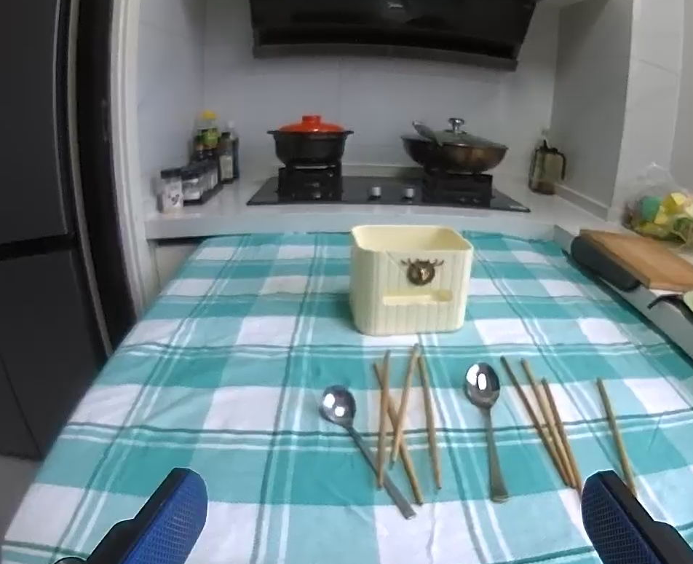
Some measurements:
Of the two, the point at (446, 541) and the point at (612, 501), which is closest to the camera? Tell me briefly.
Answer: Looks like the point at (612, 501).
Distance from the point at (613, 79) to the point at (499, 467)? In cm, please. Tell me briefly.
Answer: About 118.9 centimeters.
I'm trying to figure out how much farther back the point at (613, 79) is than the point at (92, 503). Any idea? In cm, please. Tell me briefly.
Answer: Roughly 71.6 centimeters farther from the camera.
Is the camera more than 300 centimeters away from the point at (510, 229)?
Answer: no
From the camera, how far is the point at (499, 467)? In cm, please. Answer in a sentence.
Answer: The camera is 37.6 centimeters from the point at (499, 467).
Please compute the straight-line distance between the point at (612, 501) and the point at (446, 541). In cm, please. Answer in a sentence.
Answer: The distance is about 26.9 centimeters.
Judging from the image, how far is the point at (510, 229) from the point at (92, 503)? In cm, please. Answer in a sentence.
Answer: I get 101.8 centimeters.
What is the depth value of the point at (319, 221)? In cm, please. Answer in a sentence.
Answer: The point at (319, 221) sits about 103.8 centimeters away.
